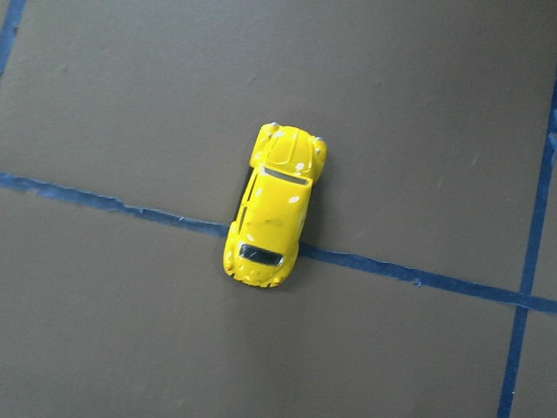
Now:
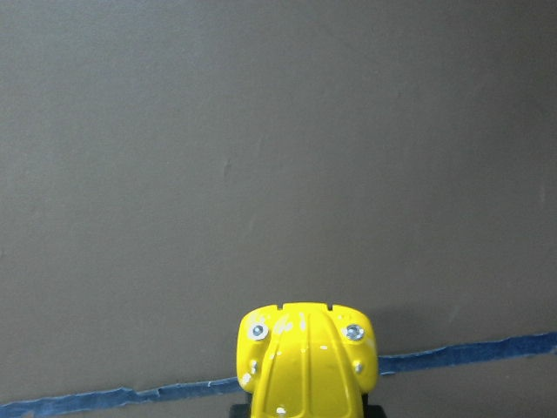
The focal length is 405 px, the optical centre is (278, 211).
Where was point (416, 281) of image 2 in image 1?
[346, 204]
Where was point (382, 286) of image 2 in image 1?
[323, 199]
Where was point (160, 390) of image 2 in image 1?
[143, 210]
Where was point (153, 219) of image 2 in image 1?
[188, 92]
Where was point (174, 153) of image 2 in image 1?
[221, 56]
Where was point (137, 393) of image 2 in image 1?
[126, 205]
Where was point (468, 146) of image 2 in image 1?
[408, 134]
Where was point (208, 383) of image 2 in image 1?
[180, 218]
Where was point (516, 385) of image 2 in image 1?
[383, 295]
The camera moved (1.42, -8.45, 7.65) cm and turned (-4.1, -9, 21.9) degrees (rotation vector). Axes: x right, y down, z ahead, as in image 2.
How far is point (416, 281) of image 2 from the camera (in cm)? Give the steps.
In image 1: (346, 204)
Lens distortion: small
With the camera's turn undone = (346, 204) rotated by (4.1, 9, -21.9) degrees = (399, 136)
Disparity in y = 136 - 281 = -145 px
Pixels from centre = 136 - 211 = -75 px
Depth = (focal length * move down - pixels from centre * move ahead) / disparity = (405 * (-8.45) - (-75) * 7.65) / (-145) = (-3422.25 - (-573.75)) / (-145) = -2848.5 / (-145) = 19.6 cm
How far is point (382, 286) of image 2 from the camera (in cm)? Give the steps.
In image 1: (323, 199)
Lens distortion: small
With the camera's turn undone = (323, 199) rotated by (4.1, 9, -21.9) degrees = (374, 141)
Disparity in y = 141 - 286 = -145 px
Pixels from centre = 141 - 211 = -70 px
Depth = (focal length * move down - pixels from centre * move ahead) / disparity = (405 * (-8.45) - (-70) * 7.65) / (-145) = (-3422.25 - (-535.5)) / (-145) = -2886.75 / (-145) = 19.9 cm
